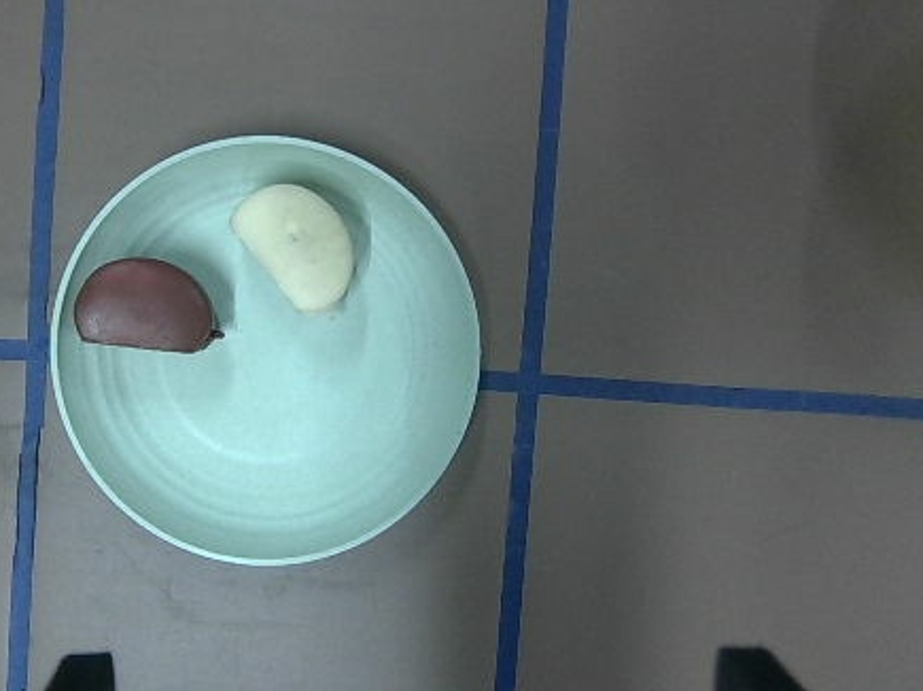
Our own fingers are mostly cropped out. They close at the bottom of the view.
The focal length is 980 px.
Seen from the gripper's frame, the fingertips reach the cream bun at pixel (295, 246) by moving 2.9cm to the left, 6.1cm up and 28.9cm forward.
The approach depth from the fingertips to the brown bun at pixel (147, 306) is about 29.0cm.
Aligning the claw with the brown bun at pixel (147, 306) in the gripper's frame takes 9.7cm to the left and 3.4cm up.
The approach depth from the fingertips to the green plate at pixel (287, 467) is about 31.6cm.
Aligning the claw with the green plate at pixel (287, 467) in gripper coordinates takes 3.5cm to the left and 4.8cm down.
